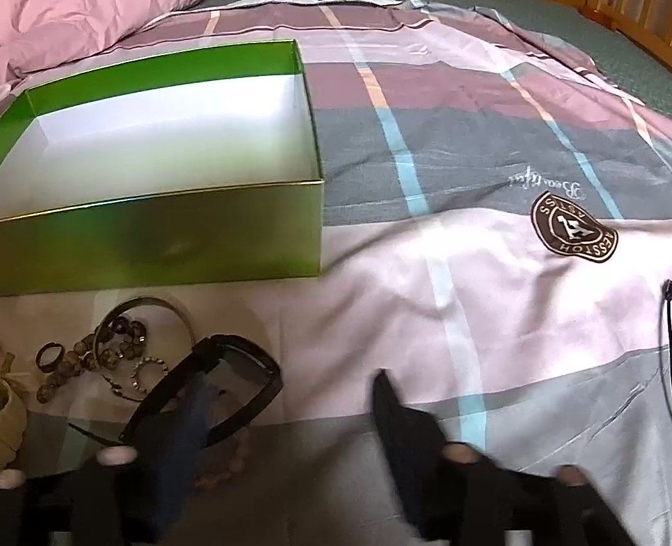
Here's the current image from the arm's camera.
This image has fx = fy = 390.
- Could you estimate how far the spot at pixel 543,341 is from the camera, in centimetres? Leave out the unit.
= 21.0
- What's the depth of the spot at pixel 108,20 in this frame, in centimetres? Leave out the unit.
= 46.4
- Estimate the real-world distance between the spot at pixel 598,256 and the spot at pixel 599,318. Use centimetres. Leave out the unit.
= 5.4
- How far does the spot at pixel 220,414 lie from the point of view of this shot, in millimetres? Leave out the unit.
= 177
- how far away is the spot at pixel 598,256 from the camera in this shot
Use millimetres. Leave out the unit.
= 248
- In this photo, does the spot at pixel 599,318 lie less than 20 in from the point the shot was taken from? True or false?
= True
